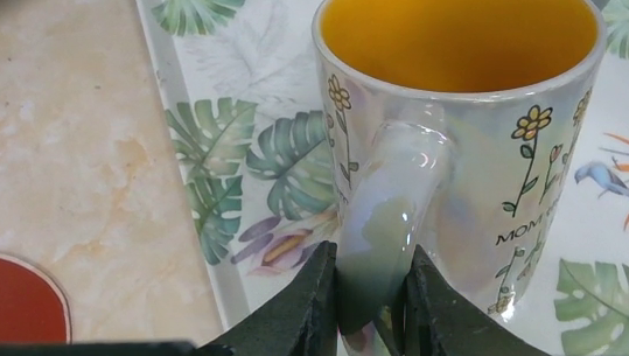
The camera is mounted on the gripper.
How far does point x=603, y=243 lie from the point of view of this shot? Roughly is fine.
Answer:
around 25 cm
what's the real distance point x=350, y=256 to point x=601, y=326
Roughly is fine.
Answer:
around 18 cm
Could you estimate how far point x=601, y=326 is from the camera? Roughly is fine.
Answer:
around 23 cm
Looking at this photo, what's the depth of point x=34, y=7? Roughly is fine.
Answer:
around 32 cm
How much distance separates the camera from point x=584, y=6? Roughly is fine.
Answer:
around 15 cm
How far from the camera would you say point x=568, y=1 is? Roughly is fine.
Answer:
around 15 cm
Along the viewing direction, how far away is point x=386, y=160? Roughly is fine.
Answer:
around 13 cm
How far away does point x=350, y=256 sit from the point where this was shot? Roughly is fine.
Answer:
around 12 cm
